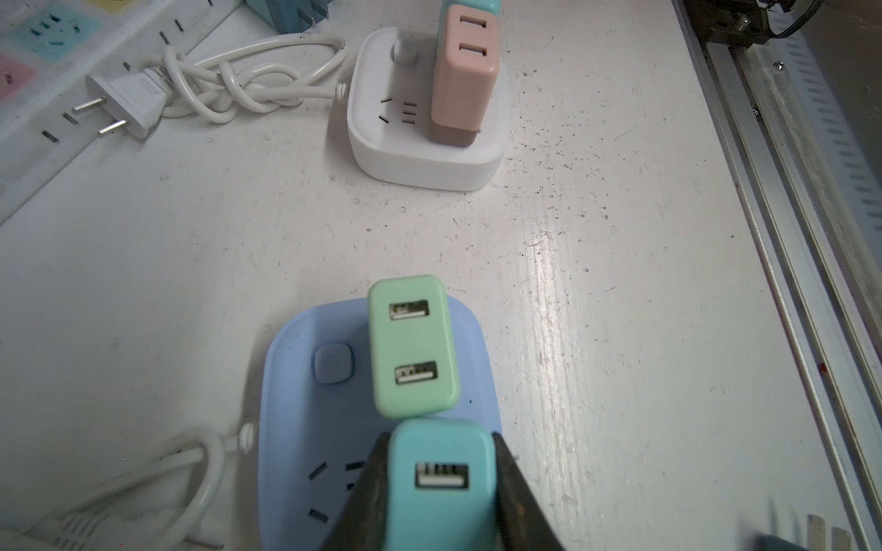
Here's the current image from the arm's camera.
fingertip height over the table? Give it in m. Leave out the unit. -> 0.067
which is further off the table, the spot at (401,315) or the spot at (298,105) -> spot at (401,315)
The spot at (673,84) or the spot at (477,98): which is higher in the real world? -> spot at (477,98)
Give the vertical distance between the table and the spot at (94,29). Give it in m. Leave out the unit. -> 0.030
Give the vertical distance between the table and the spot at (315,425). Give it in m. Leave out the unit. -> 0.032
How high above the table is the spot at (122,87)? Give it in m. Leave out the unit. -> 0.024
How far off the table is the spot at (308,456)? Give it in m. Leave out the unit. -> 0.032
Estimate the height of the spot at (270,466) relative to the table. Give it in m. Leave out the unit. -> 0.031
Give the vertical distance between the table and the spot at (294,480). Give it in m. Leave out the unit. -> 0.031
